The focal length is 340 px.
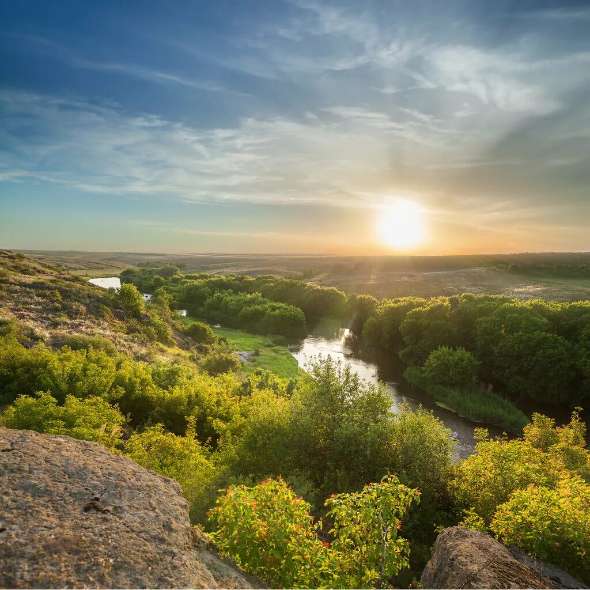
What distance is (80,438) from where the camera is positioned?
43.8 feet

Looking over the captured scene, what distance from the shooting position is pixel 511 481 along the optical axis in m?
14.4

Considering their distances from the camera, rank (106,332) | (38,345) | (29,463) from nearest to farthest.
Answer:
(29,463)
(38,345)
(106,332)

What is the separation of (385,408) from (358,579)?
13039 mm

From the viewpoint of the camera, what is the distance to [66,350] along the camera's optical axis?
24.7 m

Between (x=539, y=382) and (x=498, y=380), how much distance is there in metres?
5.59

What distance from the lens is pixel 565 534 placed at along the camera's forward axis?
9.61 metres

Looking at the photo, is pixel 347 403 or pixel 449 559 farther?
pixel 347 403

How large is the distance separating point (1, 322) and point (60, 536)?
3012cm

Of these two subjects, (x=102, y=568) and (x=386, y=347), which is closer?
(x=102, y=568)

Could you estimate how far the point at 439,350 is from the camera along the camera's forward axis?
4578cm

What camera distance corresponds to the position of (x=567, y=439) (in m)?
21.4

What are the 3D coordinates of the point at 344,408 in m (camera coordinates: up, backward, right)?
(-6.67, -19.84, 2.90)

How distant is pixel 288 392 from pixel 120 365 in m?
15.2

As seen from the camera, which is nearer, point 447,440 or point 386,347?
point 447,440

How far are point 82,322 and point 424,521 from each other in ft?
116

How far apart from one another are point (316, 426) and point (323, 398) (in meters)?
1.64

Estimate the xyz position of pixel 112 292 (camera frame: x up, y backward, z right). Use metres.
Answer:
(0.38, -49.06, -26.55)

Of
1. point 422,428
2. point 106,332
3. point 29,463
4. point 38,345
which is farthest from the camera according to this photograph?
point 106,332

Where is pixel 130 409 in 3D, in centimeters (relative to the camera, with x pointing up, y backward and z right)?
(-761, -2241, -1094)

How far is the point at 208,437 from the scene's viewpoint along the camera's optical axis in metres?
21.6

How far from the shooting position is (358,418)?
756 inches

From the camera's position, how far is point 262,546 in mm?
7262
